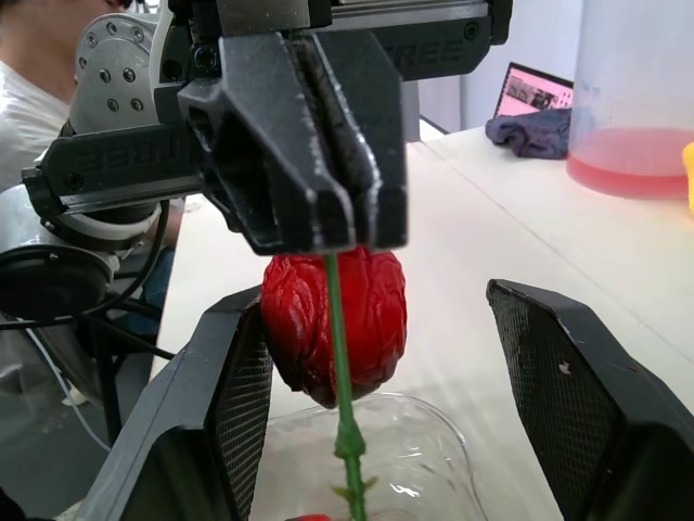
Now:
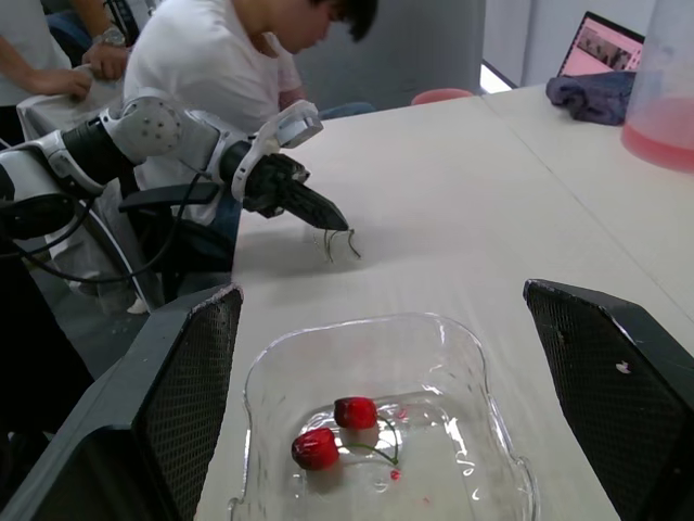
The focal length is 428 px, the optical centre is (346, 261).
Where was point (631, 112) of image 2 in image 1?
[573, 145]
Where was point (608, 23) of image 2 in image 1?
[532, 71]
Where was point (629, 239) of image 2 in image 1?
[599, 274]
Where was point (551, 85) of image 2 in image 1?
[490, 125]
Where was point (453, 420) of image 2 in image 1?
out of view
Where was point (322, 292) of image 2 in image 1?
hidden
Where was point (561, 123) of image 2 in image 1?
[505, 161]
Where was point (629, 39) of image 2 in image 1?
[553, 83]
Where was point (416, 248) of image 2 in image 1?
hidden
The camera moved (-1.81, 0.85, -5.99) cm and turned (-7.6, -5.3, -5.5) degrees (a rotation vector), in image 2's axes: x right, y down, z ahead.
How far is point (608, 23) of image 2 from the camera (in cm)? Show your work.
In image 1: (532, 71)
Lens distortion: small
With the camera's turn undone = (532, 71) rotated by (7.6, 5.3, 5.5) degrees = (620, 10)
Shift in y = 10 - 23 = -13 px
Pixels from centre = 10 - 261 = -251 px
Depth = (focal length * move down - pixels from centre * move ahead) / shift = (428 * 0.85 - (-251) * (-5.99)) / (-13) = (363.8 - 1503.49) / (-13) = -1139.69 / (-13) = 87.7 cm
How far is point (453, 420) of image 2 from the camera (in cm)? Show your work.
In image 1: out of view, so can't triangulate
Depth by eye ≈ 30.7 cm
